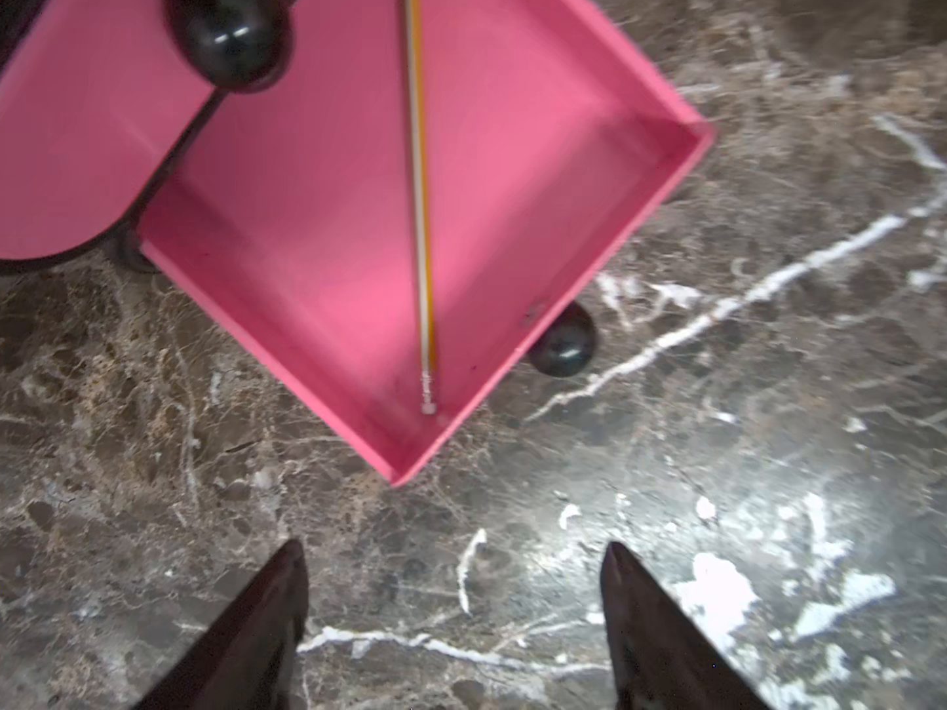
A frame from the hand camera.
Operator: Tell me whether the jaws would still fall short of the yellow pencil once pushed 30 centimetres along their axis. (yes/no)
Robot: No.
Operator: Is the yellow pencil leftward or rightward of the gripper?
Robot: Left.
